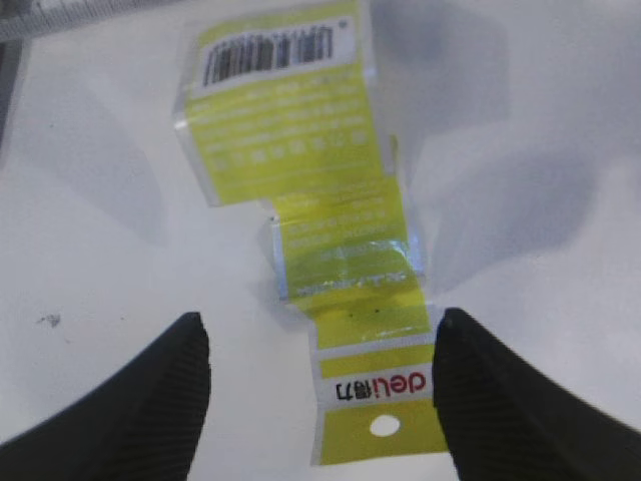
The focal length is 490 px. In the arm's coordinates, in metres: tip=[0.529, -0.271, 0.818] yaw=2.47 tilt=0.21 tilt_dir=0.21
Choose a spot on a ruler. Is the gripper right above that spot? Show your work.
Ruler: at (25, 19)
Spot straight below the gripper: (321, 301)
Gap right in the picture ≈ -0.070 m
Gap up in the picture ≈ 0.063 m
Picture right, in the arm's axes = (cos(yaw), sin(yaw)) = (cos(2.47), sin(2.47)) = (-0.783, 0.622)
Picture up, in the arm's axes = (-sin(yaw), cos(yaw)) = (-0.622, -0.783)
Move = gap right × picture right + gap up × picture up = -0.070 × (-0.783, 0.622) + 0.063 × (-0.622, -0.783) = (0.016, -0.093) m
New position = tip + move = (0.529, -0.271) + (0.016, -0.093) = (0.545, -0.364) m
Distance to move = √(0.016² + (-0.093)²) = 0.094 m
Lined up (within 0.02 m)? 0.094 ≥ 0.02, so no
